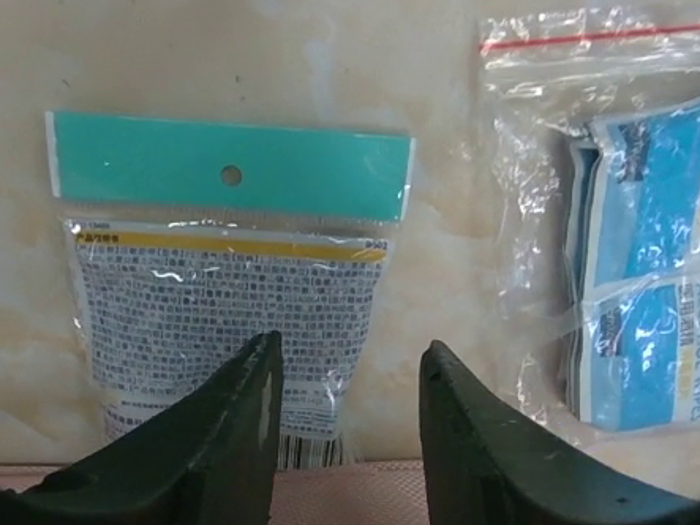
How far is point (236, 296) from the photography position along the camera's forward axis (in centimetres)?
16.8

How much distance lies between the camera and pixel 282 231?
163 millimetres

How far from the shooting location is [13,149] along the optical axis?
0.485ft

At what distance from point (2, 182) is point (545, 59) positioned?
0.123 meters

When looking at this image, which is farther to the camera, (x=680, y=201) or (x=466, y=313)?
(x=466, y=313)

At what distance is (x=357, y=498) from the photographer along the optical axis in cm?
17.0

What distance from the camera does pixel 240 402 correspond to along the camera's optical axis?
0.104m

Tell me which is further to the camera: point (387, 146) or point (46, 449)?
point (46, 449)

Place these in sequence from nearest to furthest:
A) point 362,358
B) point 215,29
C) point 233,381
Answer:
point 233,381 < point 215,29 < point 362,358

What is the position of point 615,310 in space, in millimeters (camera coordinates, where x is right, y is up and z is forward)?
(67, -12, 173)

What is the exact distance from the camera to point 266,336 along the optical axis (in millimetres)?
152

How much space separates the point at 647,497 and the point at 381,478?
0.392 ft

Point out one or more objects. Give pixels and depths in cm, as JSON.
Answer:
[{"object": "teal-topped packet", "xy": [231, 271], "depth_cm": 16.5}]

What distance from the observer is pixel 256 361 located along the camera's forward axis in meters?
0.127

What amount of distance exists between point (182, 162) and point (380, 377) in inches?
3.15

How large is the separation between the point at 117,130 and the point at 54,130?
0.043 ft

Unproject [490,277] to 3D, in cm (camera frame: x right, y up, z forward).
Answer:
(3.6, -0.4, 17.6)

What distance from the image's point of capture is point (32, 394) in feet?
0.594
